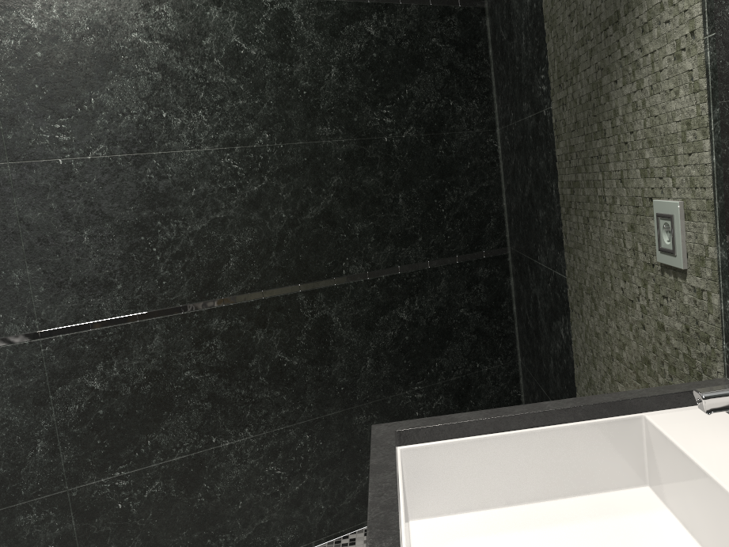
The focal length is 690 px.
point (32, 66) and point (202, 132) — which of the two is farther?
point (202, 132)

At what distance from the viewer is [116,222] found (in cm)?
250

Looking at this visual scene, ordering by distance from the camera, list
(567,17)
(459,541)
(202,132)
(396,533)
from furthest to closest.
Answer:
(202,132)
(567,17)
(459,541)
(396,533)

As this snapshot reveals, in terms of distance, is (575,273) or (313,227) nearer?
(575,273)

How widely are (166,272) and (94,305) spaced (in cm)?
25

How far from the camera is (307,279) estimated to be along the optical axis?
2802 millimetres

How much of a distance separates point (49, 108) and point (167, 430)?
3.82 ft

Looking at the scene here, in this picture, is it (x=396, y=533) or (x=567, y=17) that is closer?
(x=396, y=533)

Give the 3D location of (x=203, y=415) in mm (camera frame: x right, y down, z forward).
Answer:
(-589, 523, 2669)

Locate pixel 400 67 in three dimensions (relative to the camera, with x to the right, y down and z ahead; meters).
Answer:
(0.16, -0.87, 2.91)

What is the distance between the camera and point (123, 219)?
8.23ft

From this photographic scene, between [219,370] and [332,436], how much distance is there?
0.55m

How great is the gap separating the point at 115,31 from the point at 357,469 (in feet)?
6.23

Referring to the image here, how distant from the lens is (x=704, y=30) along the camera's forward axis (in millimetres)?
1072

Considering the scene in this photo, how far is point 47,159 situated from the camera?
7.87 ft

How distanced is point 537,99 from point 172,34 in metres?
1.30

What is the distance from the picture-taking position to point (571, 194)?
2.00 metres

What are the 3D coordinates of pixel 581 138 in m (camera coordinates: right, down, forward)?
(0.59, -0.37, 1.83)

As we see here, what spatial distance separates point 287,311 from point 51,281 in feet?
2.66

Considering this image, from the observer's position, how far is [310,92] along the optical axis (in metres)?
2.75

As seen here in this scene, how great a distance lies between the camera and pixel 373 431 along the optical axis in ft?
3.71

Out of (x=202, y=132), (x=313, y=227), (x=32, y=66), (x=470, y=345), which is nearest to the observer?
(x=32, y=66)

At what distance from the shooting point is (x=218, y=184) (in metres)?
2.63
